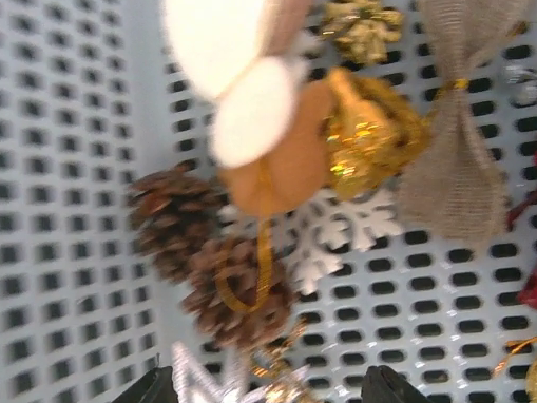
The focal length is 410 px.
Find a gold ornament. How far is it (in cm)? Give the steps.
Pixel: (360, 24)
Edges: (323, 21), (401, 31)
Apparent span = √((401 − 323)² + (31 − 21)²) = 79 px
Actual span ≈ 3.3 cm
Distance = focal length × actual span ÷ apparent span = 410 × 3.3 ÷ 79 = 17.1 cm
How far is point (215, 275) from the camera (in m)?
0.154
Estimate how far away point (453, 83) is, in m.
0.151
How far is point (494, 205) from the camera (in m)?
0.154
